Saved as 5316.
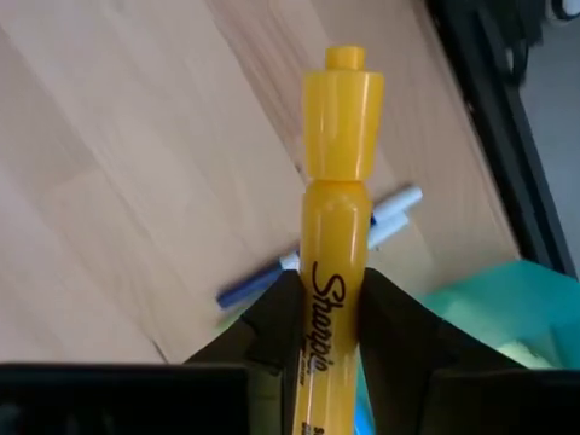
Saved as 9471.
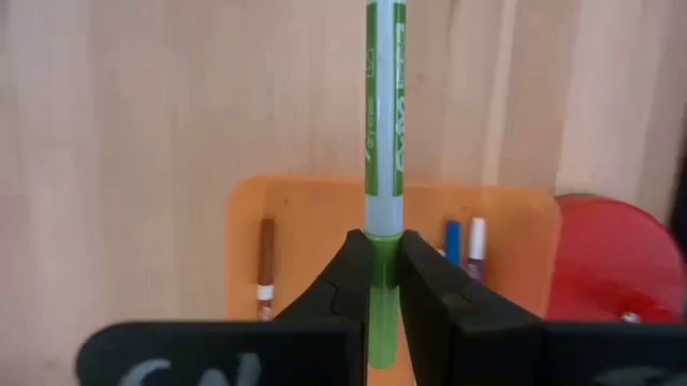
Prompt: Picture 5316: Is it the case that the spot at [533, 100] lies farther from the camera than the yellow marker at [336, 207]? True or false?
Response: True

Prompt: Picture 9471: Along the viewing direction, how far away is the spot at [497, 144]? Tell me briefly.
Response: The depth is 25.1 centimeters.

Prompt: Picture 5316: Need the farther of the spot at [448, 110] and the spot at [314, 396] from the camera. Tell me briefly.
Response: The more distant is the spot at [448, 110].

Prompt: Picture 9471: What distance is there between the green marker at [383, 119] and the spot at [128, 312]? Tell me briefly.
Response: 25.1 centimeters

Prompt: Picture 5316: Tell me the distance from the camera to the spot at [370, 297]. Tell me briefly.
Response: Estimated at 8.6 centimeters.

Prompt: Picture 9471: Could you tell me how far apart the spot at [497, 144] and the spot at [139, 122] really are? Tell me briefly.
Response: I get 24.6 centimeters.

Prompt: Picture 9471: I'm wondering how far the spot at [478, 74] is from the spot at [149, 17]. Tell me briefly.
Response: I'd say 21.8 centimeters.

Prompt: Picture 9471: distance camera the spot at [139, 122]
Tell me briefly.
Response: I'd estimate 22.9 centimeters.

